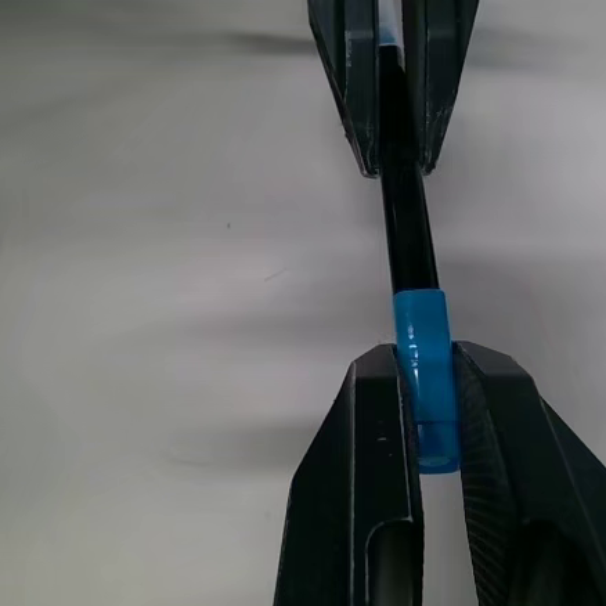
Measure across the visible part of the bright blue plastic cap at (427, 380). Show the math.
Physical size ≈ 3.3 cm
Edges: (419, 289), (436, 474)
Size in the image = √((436 − 419)² + (474 − 289)²) = 186 px
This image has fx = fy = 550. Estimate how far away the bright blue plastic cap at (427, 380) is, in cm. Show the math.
Depth = focal length × physical size / size in the image = 550 × 3.3 / 186 = 9.8 cm
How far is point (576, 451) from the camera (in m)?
0.067
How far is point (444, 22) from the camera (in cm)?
11.5
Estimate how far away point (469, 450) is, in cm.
8.1
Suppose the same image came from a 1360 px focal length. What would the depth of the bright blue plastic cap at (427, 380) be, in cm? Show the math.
Depth = focal length × physical size / size in the image = 1360 × 3.3 / 186 = 24.1 cm
